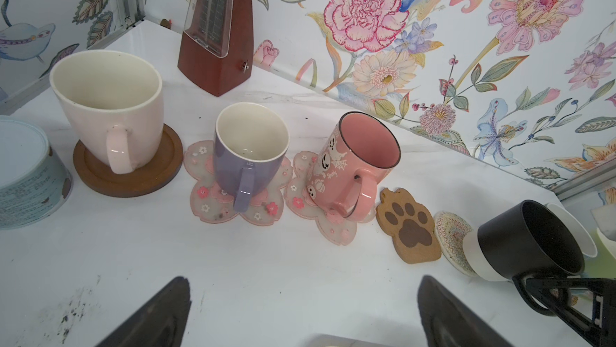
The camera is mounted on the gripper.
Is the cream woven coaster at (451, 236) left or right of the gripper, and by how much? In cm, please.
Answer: 26.1 centimeters right
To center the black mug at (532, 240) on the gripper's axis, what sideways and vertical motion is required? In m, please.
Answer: 0.280 meters right and 0.125 meters down
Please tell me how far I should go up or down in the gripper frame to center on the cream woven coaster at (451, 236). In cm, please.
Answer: 21.2 centimeters down
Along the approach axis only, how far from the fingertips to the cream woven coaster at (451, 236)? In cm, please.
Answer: ~24.4 centimeters
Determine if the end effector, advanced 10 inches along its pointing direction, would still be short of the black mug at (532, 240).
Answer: nope
